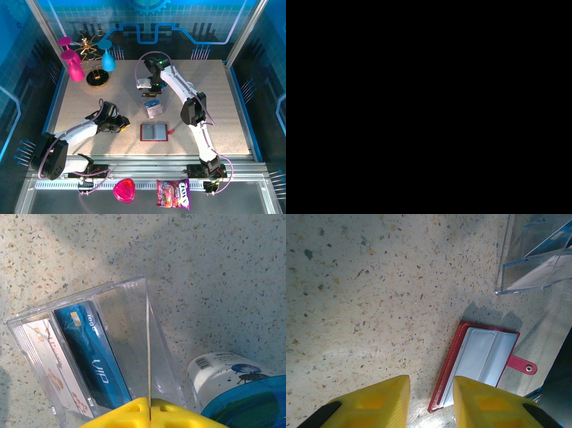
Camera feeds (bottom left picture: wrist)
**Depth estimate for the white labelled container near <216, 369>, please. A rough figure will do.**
~0.16 m.

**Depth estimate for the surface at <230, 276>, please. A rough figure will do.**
~0.19 m.

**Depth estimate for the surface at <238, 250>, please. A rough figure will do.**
~0.19 m.

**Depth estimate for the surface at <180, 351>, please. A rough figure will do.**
~0.20 m.

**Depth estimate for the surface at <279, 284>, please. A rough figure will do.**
~0.20 m.

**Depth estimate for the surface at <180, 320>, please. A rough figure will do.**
~0.20 m.

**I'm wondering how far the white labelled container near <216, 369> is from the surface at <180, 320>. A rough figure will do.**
~0.06 m.

